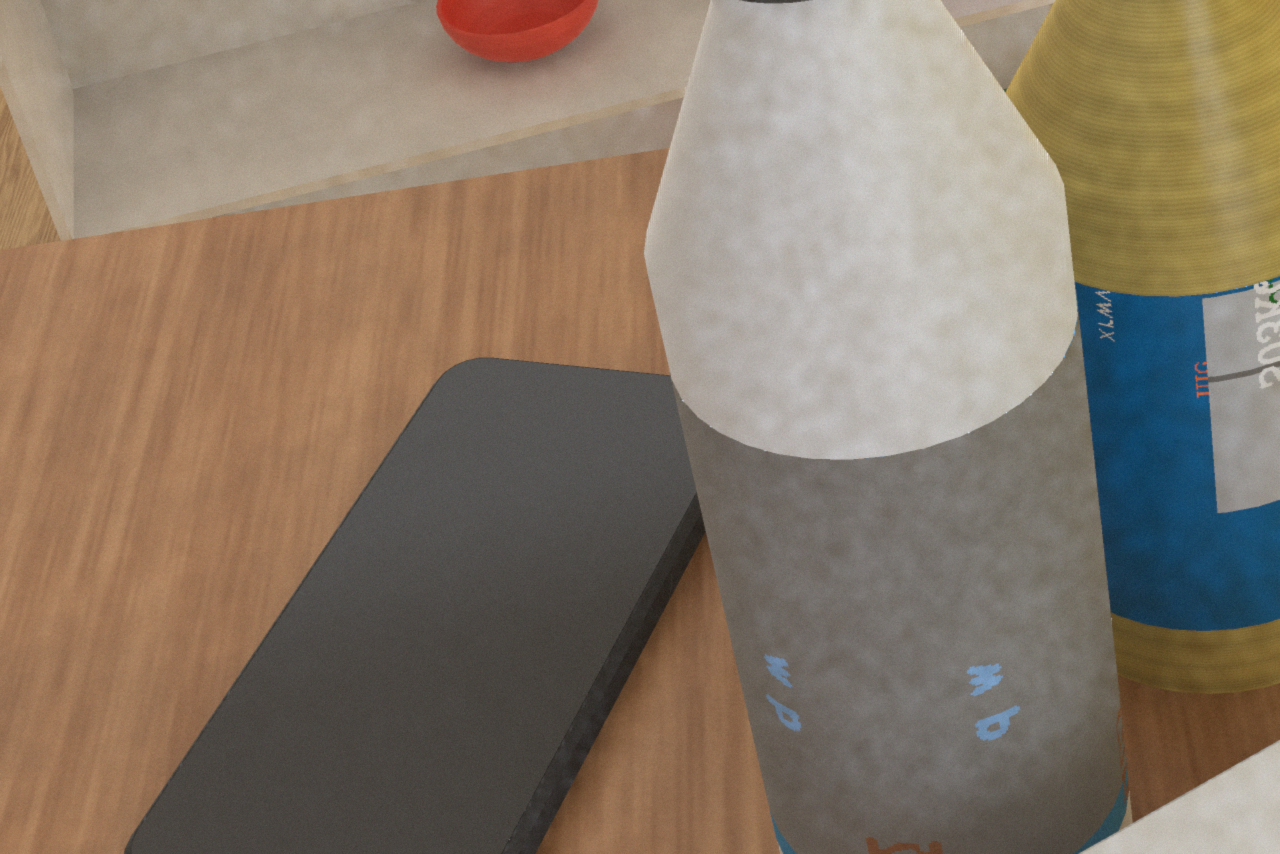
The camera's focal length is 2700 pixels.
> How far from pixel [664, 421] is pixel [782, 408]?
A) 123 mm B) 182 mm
B)
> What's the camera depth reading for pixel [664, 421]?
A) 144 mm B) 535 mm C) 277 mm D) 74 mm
B)
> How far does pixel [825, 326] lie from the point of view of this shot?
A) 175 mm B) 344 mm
B)
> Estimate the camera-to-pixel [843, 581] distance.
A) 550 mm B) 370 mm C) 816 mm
B)
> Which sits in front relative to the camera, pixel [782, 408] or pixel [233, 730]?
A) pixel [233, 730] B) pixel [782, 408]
B)
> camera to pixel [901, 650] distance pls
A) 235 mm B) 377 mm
B)
